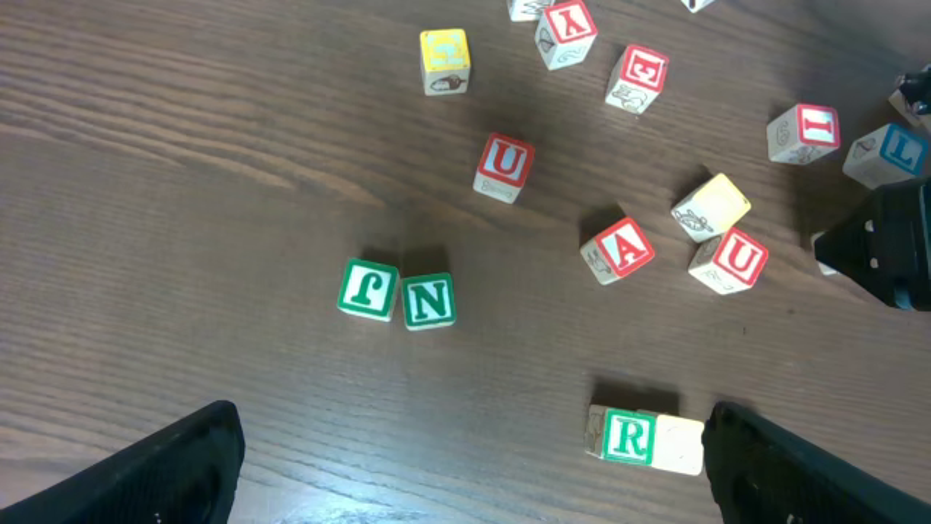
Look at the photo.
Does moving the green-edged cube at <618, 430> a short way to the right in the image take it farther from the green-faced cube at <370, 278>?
Yes.

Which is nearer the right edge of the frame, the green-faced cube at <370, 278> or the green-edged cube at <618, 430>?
The green-edged cube.

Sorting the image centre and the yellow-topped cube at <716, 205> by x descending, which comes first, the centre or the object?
The object.

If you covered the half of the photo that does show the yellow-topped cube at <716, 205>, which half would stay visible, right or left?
Left.

